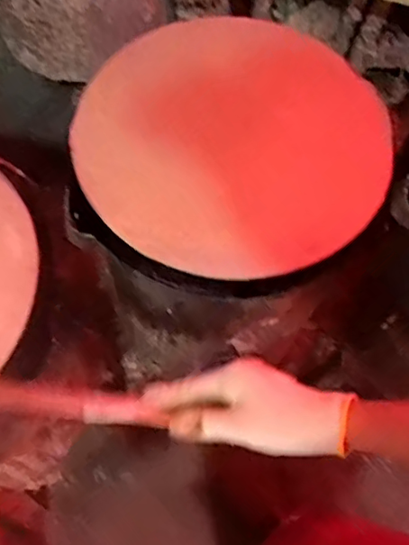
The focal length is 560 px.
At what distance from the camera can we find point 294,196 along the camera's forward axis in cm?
63.9

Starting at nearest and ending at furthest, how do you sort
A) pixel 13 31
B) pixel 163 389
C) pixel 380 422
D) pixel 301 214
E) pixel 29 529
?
pixel 380 422, pixel 163 389, pixel 301 214, pixel 13 31, pixel 29 529

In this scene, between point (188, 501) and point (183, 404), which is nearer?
point (183, 404)

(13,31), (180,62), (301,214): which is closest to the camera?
(301,214)

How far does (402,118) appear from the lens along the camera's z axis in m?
1.244

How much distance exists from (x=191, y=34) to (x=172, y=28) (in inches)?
1.03

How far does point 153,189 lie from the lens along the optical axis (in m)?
0.627

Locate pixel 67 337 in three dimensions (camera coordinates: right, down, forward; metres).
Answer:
(-0.219, 0.104, 0.880)

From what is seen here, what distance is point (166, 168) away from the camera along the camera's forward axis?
64.2cm

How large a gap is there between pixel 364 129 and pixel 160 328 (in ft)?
1.289

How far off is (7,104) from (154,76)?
0.839 meters

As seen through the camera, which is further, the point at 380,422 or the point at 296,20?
the point at 296,20

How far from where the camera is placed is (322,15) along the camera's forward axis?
1048 mm

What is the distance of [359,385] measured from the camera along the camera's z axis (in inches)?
44.75

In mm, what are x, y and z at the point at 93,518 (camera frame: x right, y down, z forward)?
(-247, 546, 1224)

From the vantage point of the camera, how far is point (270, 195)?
637 millimetres

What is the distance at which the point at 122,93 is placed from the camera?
2.240 ft

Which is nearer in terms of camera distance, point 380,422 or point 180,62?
point 380,422

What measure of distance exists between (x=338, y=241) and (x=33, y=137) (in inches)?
44.82

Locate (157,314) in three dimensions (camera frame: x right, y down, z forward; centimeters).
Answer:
(-6.7, 6.0, 78.0)

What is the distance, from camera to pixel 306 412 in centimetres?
44.7

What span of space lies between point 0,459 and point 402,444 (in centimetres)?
55.7

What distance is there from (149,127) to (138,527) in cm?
94.1
